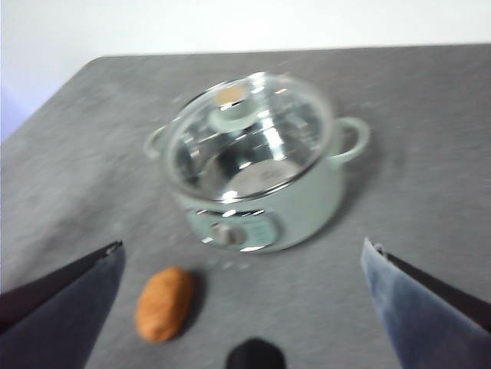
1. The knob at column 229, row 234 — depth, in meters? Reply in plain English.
From the viewpoint of this photo, the knob at column 229, row 234 is 0.412 meters away.
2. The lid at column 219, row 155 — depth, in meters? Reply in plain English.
From the viewpoint of this photo, the lid at column 219, row 155 is 0.558 meters away.
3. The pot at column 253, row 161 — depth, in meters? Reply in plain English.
From the viewpoint of this photo, the pot at column 253, row 161 is 0.579 meters away.
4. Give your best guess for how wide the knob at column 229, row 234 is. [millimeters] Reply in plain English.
The knob at column 229, row 234 has a width of 42 millimeters.
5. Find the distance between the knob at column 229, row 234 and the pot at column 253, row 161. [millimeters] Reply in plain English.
The real-world distance between the knob at column 229, row 234 and the pot at column 253, row 161 is approximately 196 millimeters.
